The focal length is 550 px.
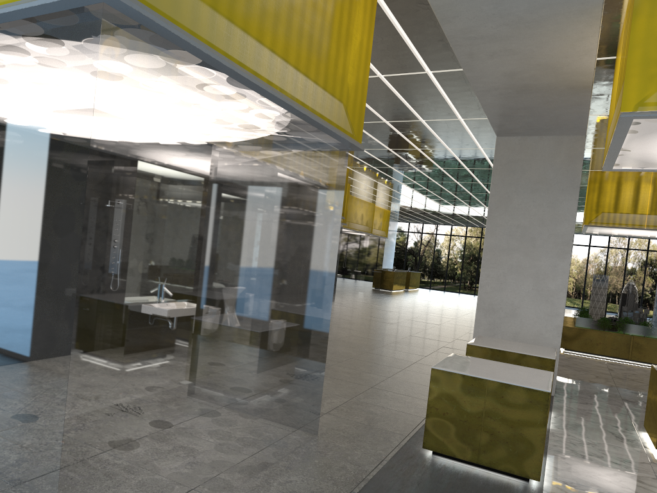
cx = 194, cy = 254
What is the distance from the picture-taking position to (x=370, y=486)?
5.93m

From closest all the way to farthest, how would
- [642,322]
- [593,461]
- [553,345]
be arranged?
[593,461], [553,345], [642,322]

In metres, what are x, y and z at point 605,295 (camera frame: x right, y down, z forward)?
(14.42, 1.43, 19.25)

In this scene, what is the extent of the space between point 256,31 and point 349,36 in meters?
2.32

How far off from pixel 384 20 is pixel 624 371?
13.6 metres

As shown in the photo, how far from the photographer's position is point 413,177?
22766 millimetres

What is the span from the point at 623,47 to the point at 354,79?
3.13m

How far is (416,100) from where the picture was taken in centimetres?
1176

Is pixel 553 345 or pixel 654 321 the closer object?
pixel 553 345

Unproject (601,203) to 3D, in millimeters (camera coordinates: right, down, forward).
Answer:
(12820, -1630, 17280)

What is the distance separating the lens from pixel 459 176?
2122cm

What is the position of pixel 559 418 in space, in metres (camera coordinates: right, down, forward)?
(6.36, 2.85, 9.57)

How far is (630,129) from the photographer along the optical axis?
236 inches

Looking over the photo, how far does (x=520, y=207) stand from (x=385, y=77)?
4229 mm

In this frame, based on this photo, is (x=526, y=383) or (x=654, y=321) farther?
(x=654, y=321)

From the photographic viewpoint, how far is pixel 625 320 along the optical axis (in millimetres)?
17700

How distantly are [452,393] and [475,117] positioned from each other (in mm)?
8232

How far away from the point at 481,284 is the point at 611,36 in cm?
577

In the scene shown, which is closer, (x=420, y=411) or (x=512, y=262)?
(x=420, y=411)

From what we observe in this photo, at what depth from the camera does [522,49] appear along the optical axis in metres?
7.13

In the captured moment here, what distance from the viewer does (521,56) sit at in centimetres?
737

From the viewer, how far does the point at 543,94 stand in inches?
347

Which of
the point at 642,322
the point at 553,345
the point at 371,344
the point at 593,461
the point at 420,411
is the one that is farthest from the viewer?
the point at 642,322
